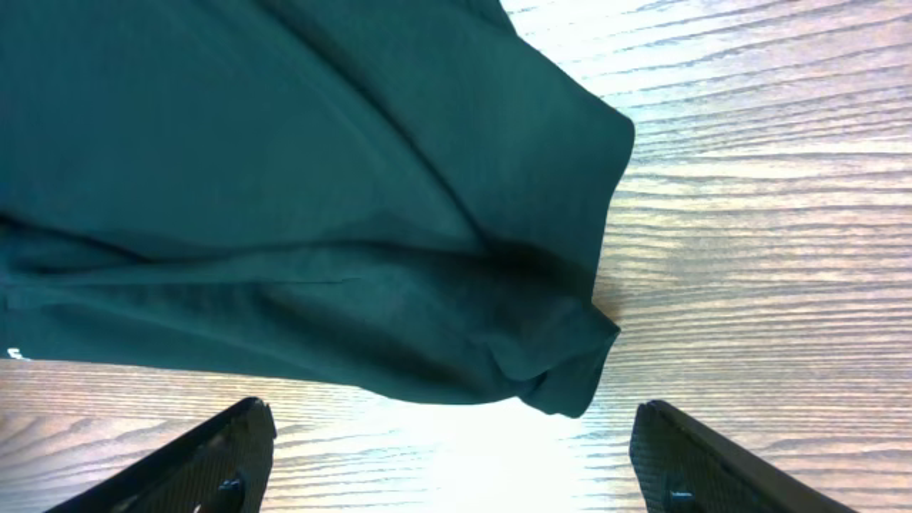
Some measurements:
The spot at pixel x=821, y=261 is 0 mm above the table.
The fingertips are 180 mm off the table.
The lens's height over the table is 264 mm.
